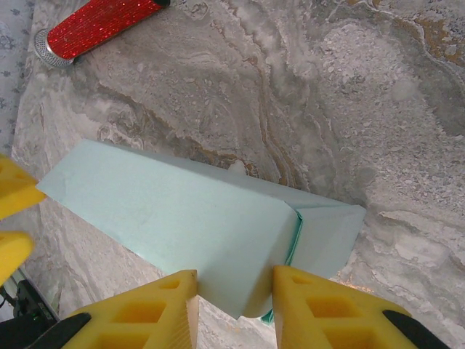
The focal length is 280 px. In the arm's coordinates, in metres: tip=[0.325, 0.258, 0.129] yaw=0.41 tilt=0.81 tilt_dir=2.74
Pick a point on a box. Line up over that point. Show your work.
Box: pixel (182, 218)
Where the gripper would land: (236, 282)
Gap right in the picture ≈ -0.025 m
Gap up in the picture ≈ 0.021 m
Picture right, in the arm's axes = (cos(yaw), sin(yaw)) = (cos(0.41), sin(0.41)) = (0.917, 0.399)
Picture up, in the arm's axes = (-sin(yaw), cos(yaw)) = (-0.399, 0.917)
Move = gap right × picture right + gap up × picture up = -0.025 × (0.917, 0.399) + 0.021 × (-0.399, 0.917) = (-0.031, 0.009) m
New position = tip + move = (0.325, 0.258) + (-0.031, 0.009) = (0.294, 0.267) m
Distance to move = √((-0.031)² + 0.009²) = 0.032 m
Lined up before the move (within 0.02 m)? 0.032 ≥ 0.02, so no
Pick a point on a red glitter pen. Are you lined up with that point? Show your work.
Red glitter pen: pixel (94, 25)
Where the gripper would land: (236, 282)
Gap right in the picture ≈ -0.241 m
Gap up in the picture ≈ 0.230 m
Picture right, in the arm's axes = (cos(yaw), sin(yaw)) = (cos(0.41), sin(0.41)) = (0.917, 0.399)
Picture up, in the arm's axes = (-sin(yaw), cos(yaw)) = (-0.399, 0.917)
Move = gap right × picture right + gap up × picture up = -0.241 × (0.917, 0.399) + 0.230 × (-0.399, 0.917) = (-0.313, 0.115) m
New position = tip + move = (0.325, 0.258) + (-0.313, 0.115) = (0.012, 0.373) m
Distance to move = √((-0.313)² + 0.115²) = 0.333 m
Lined up (within 0.02 m)? 0.333 ≥ 0.02, so no
